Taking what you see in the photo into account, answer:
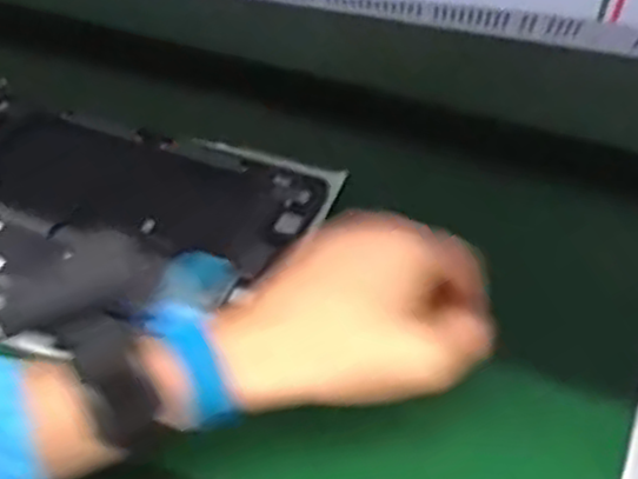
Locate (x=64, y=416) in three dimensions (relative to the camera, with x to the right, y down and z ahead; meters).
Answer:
(-0.107, 0.074, 0.370)

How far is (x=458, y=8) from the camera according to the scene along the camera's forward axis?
523 mm

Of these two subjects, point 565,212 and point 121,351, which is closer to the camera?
point 121,351

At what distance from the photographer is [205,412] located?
386 mm

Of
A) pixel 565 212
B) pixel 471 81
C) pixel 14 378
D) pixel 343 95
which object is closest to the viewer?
pixel 14 378

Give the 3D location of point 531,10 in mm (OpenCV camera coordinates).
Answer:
(118, -128, 510)

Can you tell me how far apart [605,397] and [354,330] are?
0.520 ft

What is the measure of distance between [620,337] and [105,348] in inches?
11.26

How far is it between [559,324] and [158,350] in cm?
24.3

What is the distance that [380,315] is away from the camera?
1.318 feet

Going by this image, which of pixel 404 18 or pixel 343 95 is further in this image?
pixel 343 95

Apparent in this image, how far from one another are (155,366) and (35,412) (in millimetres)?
53

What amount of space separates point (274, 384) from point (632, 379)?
20.8 centimetres

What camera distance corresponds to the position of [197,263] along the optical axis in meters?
0.436

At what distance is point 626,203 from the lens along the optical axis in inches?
22.64

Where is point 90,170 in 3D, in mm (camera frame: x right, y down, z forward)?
(-150, -46, 583)

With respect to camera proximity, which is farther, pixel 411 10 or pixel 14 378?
pixel 411 10

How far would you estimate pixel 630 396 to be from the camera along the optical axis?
1.559 ft

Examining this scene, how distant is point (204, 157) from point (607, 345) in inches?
10.87

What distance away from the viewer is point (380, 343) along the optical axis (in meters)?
0.398

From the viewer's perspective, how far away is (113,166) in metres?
0.587

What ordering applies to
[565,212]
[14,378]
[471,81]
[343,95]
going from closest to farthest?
[14,378] < [565,212] < [343,95] < [471,81]

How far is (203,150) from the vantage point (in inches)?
23.60
